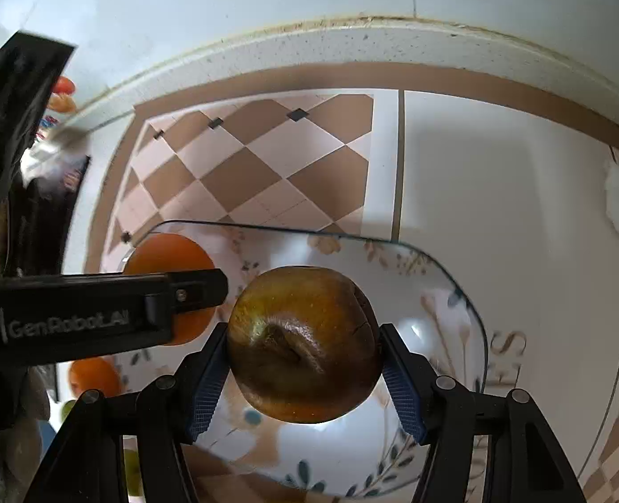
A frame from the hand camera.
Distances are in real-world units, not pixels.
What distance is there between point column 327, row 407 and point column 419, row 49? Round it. 10 in
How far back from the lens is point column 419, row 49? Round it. 7 in
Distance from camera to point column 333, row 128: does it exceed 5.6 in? Yep
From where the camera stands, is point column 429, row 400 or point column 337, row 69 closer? Point column 429, row 400
